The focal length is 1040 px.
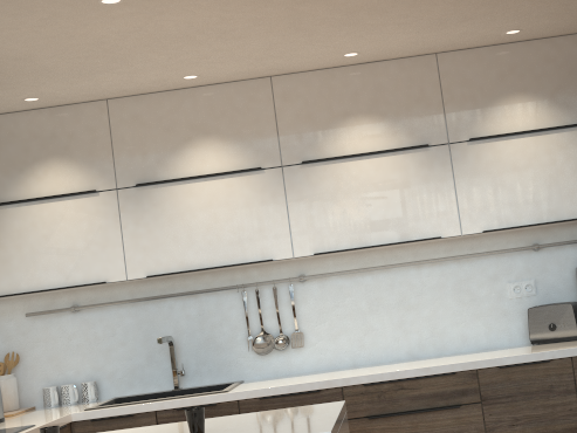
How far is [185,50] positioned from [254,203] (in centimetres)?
101

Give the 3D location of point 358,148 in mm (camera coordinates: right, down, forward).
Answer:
(360, -350, 5285)

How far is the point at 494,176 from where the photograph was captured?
205 inches

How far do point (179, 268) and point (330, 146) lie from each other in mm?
988

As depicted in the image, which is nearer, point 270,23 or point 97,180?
point 270,23

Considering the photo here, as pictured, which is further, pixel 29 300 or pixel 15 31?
pixel 29 300

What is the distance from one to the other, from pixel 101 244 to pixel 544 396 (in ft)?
7.68

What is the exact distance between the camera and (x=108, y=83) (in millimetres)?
5093

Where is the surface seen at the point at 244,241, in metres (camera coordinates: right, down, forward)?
(-0.22, 0.13, 5.32)

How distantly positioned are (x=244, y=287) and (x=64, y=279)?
3.03 feet

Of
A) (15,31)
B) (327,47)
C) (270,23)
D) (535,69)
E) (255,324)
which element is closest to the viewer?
(15,31)

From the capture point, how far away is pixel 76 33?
4.14m

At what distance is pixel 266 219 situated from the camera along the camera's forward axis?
209 inches

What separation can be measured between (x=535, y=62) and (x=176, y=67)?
181 centimetres

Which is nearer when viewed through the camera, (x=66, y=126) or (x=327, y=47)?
(x=327, y=47)

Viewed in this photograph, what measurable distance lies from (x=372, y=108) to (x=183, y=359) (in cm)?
169

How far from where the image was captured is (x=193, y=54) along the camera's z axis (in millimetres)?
4701

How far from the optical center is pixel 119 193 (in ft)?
17.7

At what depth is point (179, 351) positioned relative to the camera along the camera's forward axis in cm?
564

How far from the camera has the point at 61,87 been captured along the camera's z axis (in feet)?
16.6

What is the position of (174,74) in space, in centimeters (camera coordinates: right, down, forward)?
(-55, -69, 506)

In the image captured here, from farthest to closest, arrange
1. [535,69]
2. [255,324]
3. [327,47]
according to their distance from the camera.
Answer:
[255,324], [535,69], [327,47]

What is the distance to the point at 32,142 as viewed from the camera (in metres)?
5.47
